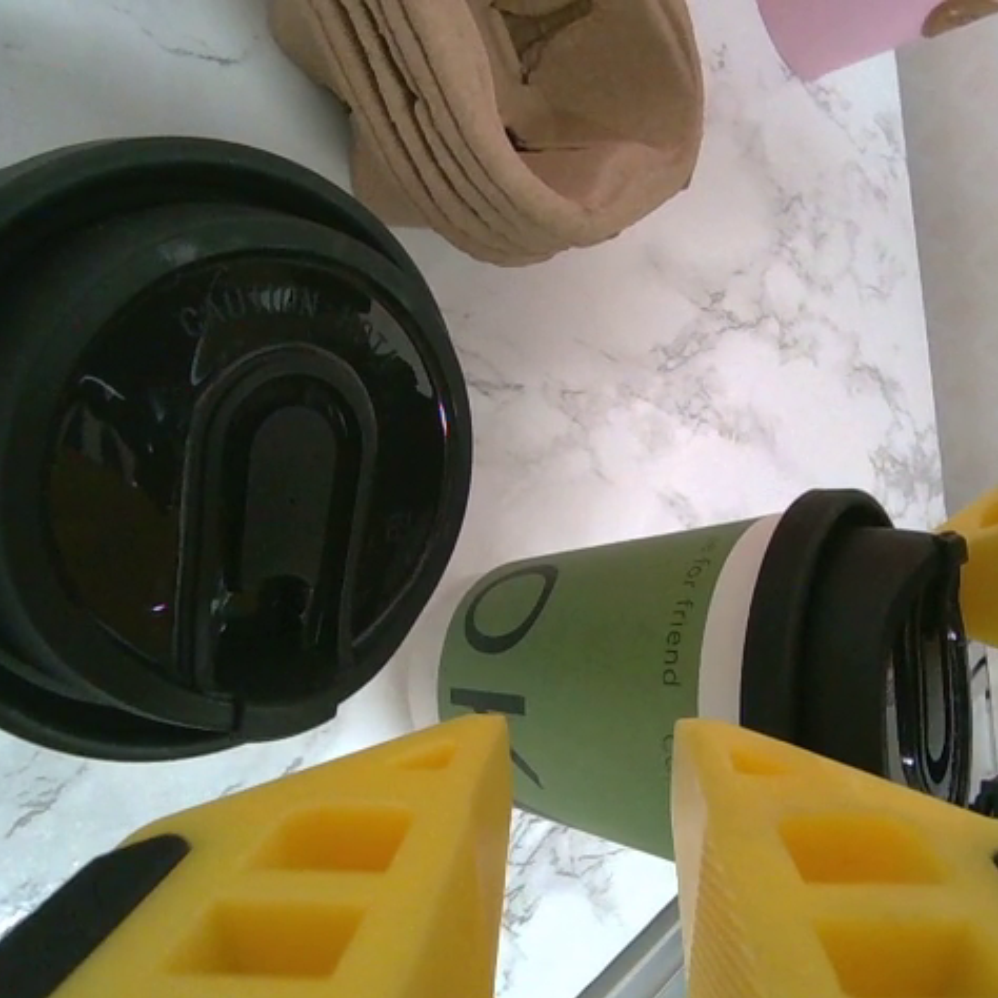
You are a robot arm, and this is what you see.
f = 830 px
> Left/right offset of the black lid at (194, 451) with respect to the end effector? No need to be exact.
50 millimetres left
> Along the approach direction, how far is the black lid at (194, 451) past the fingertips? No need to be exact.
23 millimetres
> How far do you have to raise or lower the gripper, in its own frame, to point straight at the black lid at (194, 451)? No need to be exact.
28 millimetres up
